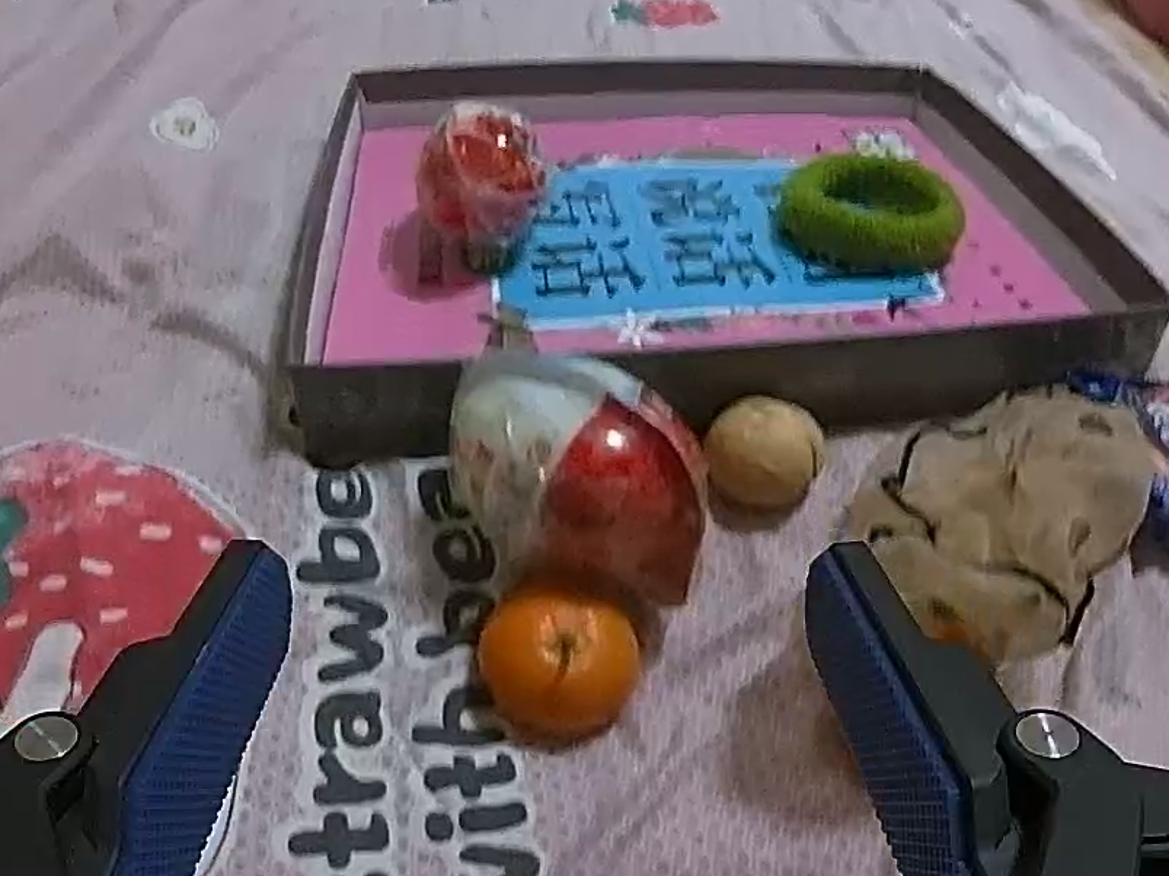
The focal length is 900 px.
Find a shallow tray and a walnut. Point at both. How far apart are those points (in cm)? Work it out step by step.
Shallow tray: pixel (719, 383), depth ~ 25.7 cm
Walnut: pixel (763, 451), depth ~ 23.8 cm
Offset in the image plane ~ 2.0 cm
Depth offset = 25.7 - 23.8 = 1.9 cm
Straight-line distance = sqrt(offset in the image plane**2 + depth offset**2) = sqrt(2.0**2 + 1.9**2) = 2.8 cm
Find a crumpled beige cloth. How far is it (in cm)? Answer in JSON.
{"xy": [1005, 512], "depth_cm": 17.3}
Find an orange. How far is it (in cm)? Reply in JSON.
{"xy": [558, 662], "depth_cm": 19.3}
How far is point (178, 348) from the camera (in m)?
0.298
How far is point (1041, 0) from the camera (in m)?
0.614
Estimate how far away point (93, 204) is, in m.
0.353
